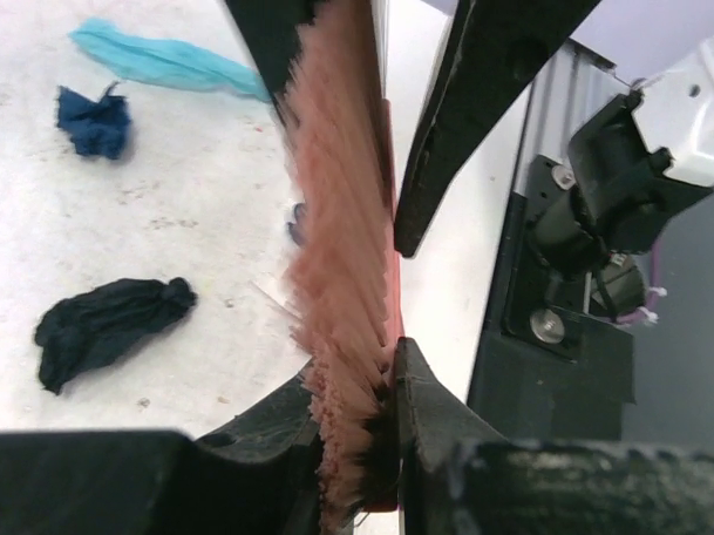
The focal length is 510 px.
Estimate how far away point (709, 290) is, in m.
0.505
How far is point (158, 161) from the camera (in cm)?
35.6
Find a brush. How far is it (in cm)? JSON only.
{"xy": [342, 275], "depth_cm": 9.8}
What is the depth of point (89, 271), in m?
0.309
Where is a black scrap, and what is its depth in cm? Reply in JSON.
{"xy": [90, 329], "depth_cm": 28.4}
